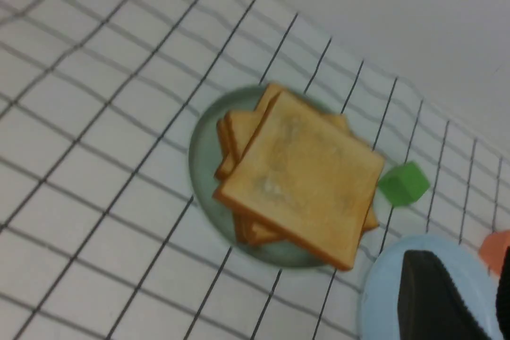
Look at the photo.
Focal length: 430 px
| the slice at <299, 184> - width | 11 centimetres |
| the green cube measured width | 4 centimetres |
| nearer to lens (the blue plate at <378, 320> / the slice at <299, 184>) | the slice |
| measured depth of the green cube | 43 centimetres |
